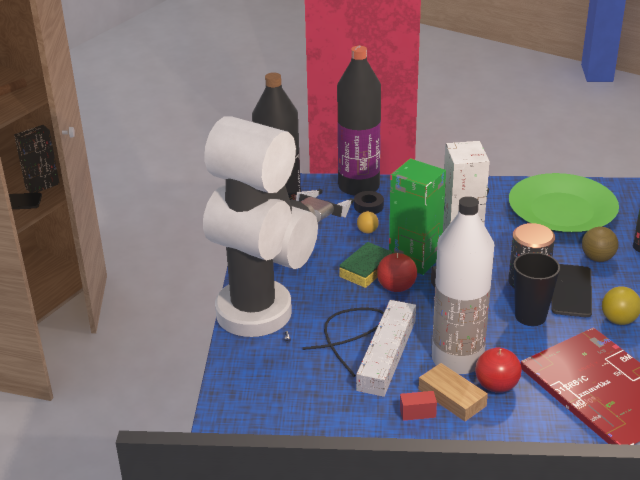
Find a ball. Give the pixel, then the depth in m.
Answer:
(367, 222), 2.074 m

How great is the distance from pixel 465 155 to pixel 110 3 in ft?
10.334

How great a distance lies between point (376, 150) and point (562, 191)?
397 mm

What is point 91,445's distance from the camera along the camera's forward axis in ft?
8.752

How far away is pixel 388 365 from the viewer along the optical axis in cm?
172.6

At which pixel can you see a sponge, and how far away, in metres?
(363, 264), 1.968 metres

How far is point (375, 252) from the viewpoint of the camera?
199.9cm

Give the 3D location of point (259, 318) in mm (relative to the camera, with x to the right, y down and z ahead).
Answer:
(-104, 135, 1836)

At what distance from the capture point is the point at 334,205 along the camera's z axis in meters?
1.986

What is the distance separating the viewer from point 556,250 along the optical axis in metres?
2.043

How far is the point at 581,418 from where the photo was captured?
1.664 meters

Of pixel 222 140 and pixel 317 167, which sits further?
pixel 317 167

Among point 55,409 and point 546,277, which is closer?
point 546,277

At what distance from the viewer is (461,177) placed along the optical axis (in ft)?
6.409

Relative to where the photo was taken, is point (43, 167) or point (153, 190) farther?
point (153, 190)

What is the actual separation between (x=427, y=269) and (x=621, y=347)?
0.384 meters

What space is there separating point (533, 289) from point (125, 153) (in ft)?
7.721

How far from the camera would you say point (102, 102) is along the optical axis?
419.4 centimetres

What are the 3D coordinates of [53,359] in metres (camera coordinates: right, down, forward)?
(-0.735, 0.330, 2.939)
